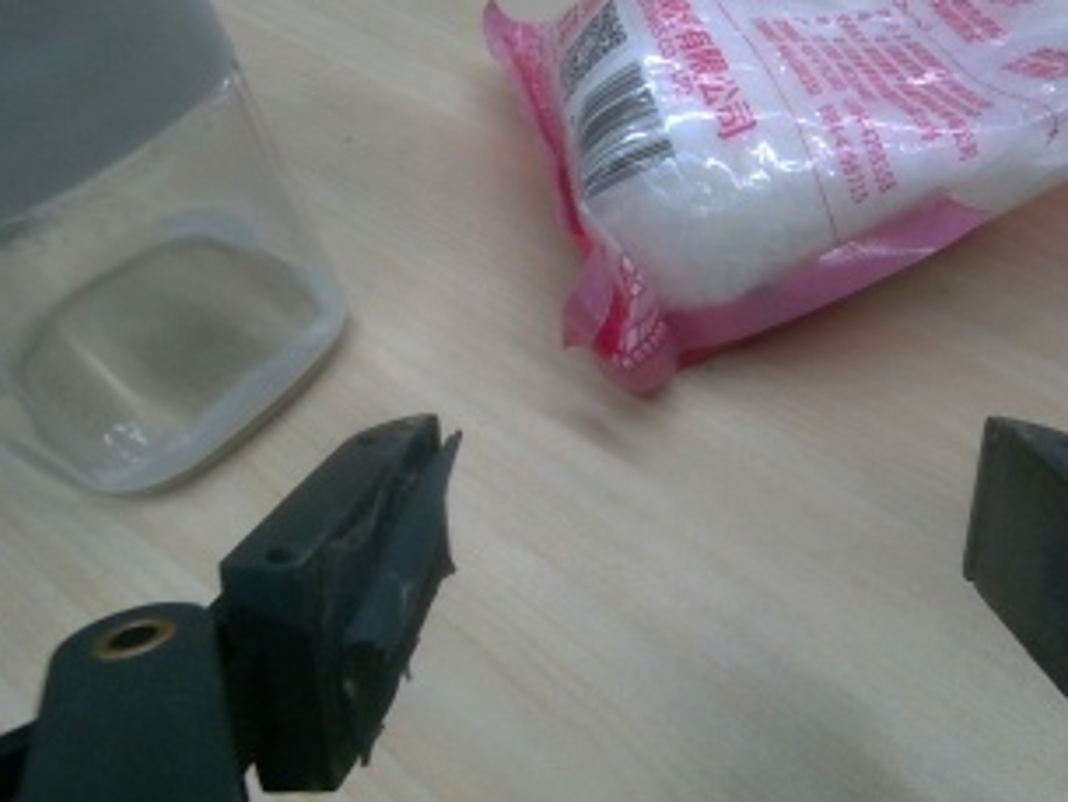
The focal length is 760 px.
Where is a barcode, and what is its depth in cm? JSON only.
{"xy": [625, 145], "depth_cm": 15.4}
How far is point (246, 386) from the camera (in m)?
0.18
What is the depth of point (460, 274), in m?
0.20
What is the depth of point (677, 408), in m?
0.17
